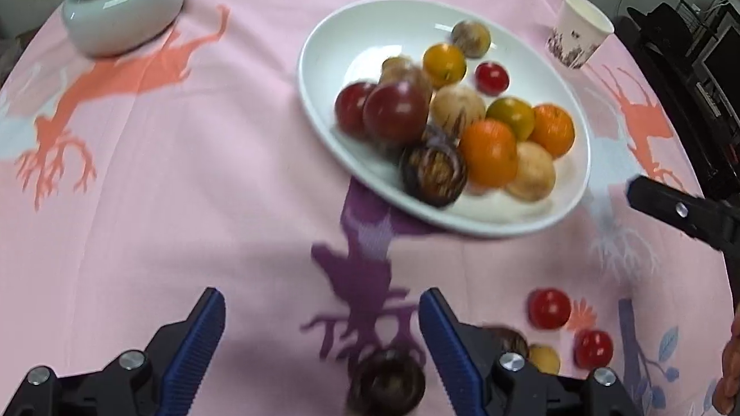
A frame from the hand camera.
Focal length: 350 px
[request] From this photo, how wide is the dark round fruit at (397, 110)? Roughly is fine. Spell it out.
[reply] Four centimetres.
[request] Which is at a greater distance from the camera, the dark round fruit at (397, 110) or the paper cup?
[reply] The paper cup.
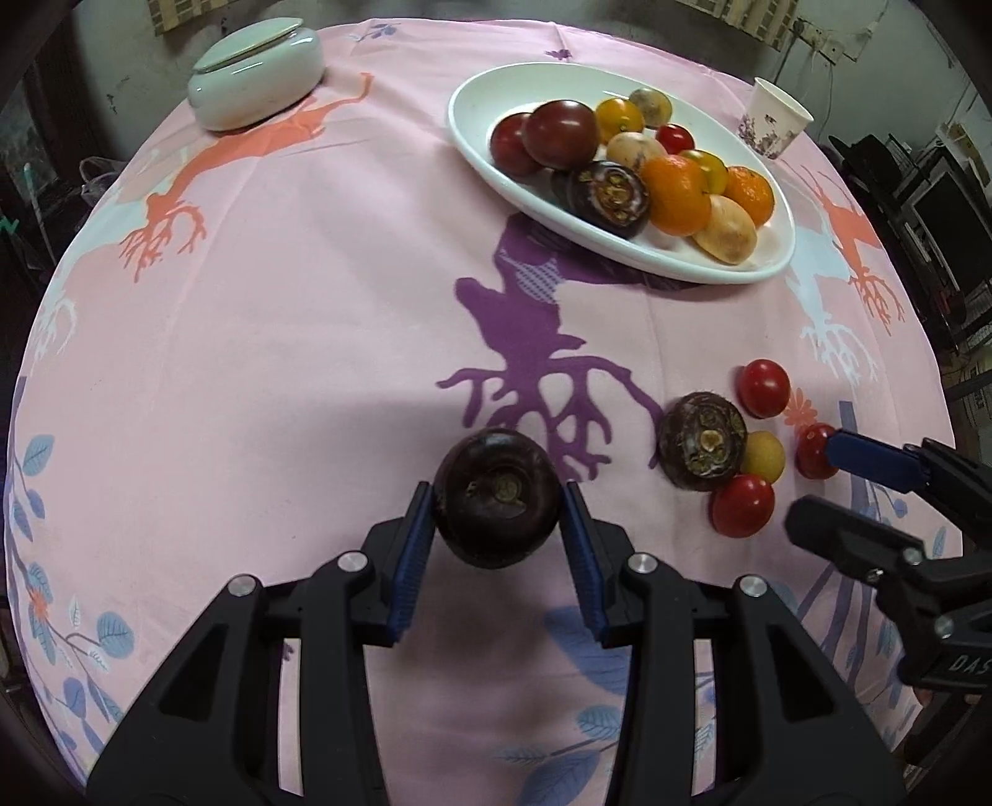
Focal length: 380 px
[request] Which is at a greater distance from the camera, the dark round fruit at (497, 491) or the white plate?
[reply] The white plate.
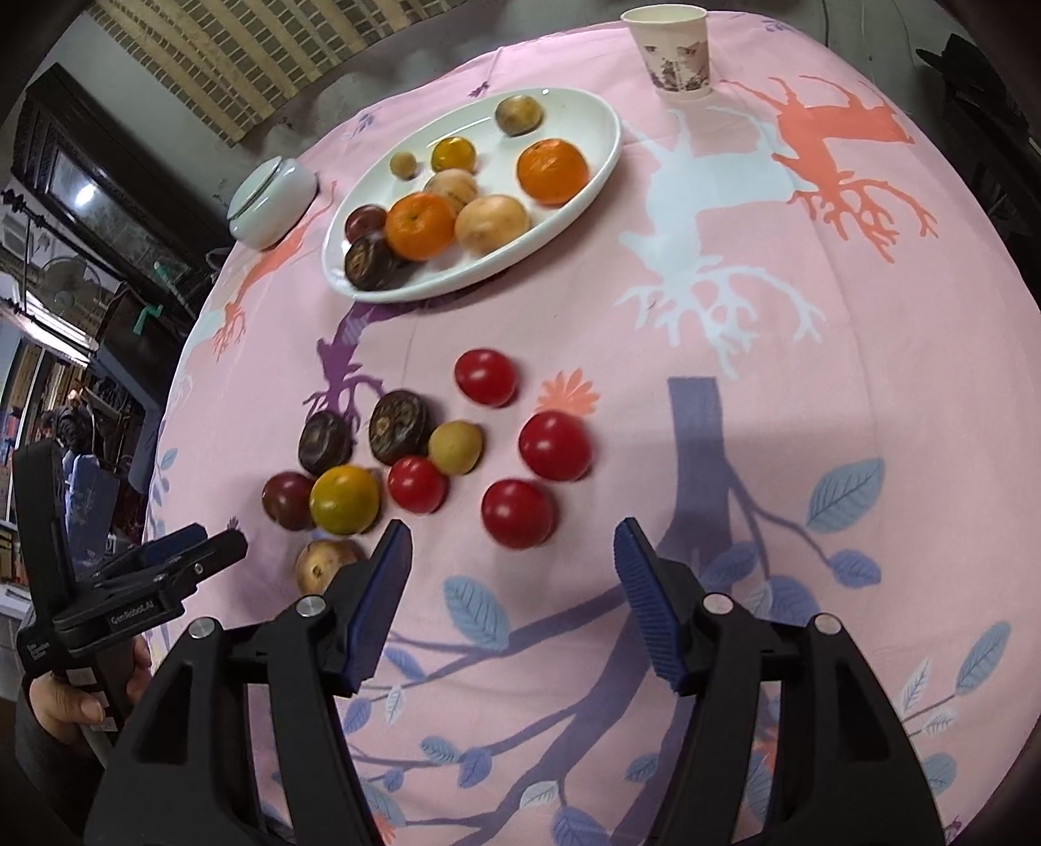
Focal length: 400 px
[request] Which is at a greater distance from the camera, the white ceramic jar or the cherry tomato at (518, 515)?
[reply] The white ceramic jar.
